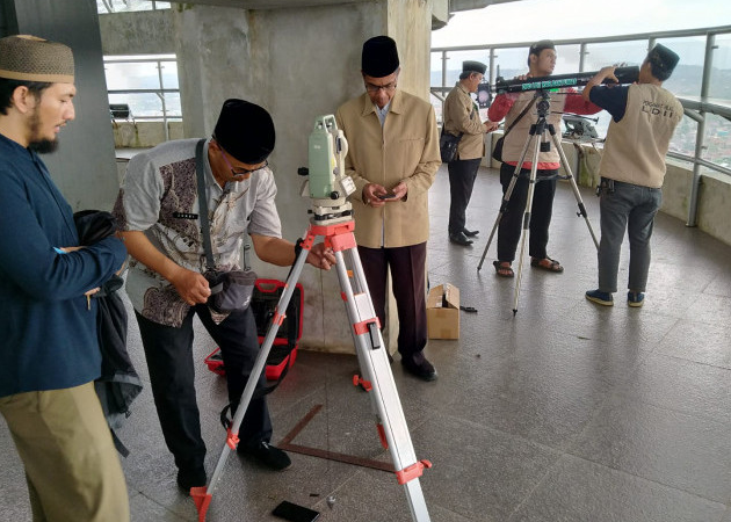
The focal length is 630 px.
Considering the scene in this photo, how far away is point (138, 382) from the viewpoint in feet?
7.10

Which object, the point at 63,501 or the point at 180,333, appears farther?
the point at 180,333

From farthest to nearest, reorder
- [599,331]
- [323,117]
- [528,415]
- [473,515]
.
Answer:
[599,331], [528,415], [473,515], [323,117]

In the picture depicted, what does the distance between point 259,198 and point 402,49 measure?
1.62 m

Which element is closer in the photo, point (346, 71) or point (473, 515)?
point (473, 515)

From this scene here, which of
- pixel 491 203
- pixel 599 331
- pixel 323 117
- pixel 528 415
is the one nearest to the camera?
pixel 323 117

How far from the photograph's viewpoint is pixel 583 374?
3886 mm

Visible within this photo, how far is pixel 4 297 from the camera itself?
1714 millimetres

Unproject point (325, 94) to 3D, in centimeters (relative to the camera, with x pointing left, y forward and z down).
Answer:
(24, 379, -101)

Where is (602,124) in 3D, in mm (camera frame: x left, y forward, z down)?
(-3603, 9518, -2071)

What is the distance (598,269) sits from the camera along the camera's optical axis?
5332 mm

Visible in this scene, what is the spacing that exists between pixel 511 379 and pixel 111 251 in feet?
8.77

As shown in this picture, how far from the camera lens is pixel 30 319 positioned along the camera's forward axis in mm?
1743

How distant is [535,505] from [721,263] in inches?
159

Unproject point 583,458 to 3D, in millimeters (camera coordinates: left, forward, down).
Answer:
(-1055, 3053, 960)

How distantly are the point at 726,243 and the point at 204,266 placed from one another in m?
5.65

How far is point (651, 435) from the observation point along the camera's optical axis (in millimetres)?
3232

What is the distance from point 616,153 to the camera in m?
4.70

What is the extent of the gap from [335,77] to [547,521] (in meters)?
2.63

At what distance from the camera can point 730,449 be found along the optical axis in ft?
10.2

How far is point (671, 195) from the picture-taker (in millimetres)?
7438

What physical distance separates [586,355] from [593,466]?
125 centimetres

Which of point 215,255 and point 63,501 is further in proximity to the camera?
point 215,255
